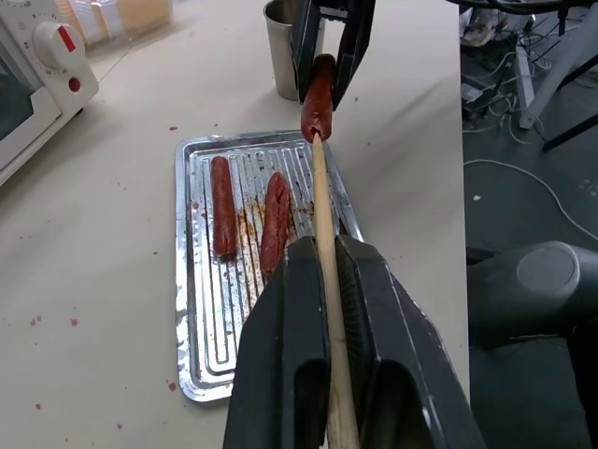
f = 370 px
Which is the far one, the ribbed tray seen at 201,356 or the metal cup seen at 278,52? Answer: the metal cup
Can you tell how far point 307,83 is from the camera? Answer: 21.3 centimetres
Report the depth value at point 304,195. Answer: 31.1 centimetres
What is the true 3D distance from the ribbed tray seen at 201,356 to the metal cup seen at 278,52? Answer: 28.2 centimetres
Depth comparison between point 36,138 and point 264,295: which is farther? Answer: point 36,138
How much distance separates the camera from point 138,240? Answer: 29.5 centimetres
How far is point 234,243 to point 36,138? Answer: 20.4 centimetres
